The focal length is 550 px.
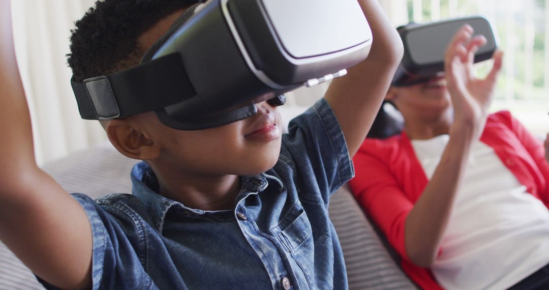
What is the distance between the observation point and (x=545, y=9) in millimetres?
2020

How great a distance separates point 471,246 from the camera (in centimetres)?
113

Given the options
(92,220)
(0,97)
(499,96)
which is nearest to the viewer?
(0,97)

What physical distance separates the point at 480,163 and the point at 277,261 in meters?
0.76

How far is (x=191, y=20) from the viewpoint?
49cm

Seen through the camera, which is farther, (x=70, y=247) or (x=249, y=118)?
(x=249, y=118)

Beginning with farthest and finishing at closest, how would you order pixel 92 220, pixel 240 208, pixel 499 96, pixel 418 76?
pixel 499 96 → pixel 418 76 → pixel 240 208 → pixel 92 220

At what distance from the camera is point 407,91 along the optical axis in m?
1.37

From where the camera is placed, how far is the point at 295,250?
710mm

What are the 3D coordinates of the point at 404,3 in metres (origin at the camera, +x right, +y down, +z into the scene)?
(0.45, -0.49, 1.90)

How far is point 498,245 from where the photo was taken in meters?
1.11

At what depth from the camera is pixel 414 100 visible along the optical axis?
4.51ft

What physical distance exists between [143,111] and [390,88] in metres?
0.95

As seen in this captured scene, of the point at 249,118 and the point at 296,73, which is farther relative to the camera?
the point at 249,118

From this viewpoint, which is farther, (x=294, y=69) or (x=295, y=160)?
(x=295, y=160)

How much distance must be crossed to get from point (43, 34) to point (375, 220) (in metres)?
1.33

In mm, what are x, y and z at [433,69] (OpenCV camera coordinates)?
(360, -170, 1231)

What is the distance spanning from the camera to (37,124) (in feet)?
6.31

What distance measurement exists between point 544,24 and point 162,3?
6.01 ft

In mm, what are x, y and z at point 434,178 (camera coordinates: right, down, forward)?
(317, 67, 1081)

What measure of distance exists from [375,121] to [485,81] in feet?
1.35

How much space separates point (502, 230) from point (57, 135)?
4.98 feet

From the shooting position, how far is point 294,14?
47cm
